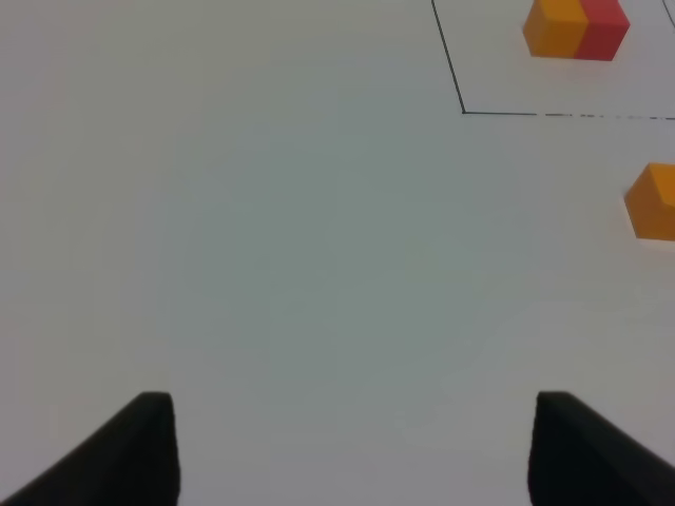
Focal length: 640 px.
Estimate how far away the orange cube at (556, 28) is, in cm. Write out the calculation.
Physical size ≈ 5.7 cm
Opposite edges: (523, 28), (585, 28)
Size in pixels = 585 - 523 = 62 px
Depth = focal length * physical size / size in pixels = 640 * 5.7 / 62 = 58.8 cm
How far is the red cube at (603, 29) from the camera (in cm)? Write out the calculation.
Physical size ≈ 3.8 cm
Opposite edges: (587, 28), (627, 32)
Size in pixels = sqrt((627 - 587)^2 + (32 - 28)^2) = 40 px
Depth = focal length * physical size / size in pixels = 640 * 3.8 / 40 = 60.8 cm
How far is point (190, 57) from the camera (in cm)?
53.2
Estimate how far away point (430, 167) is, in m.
0.49
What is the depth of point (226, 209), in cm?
44.0
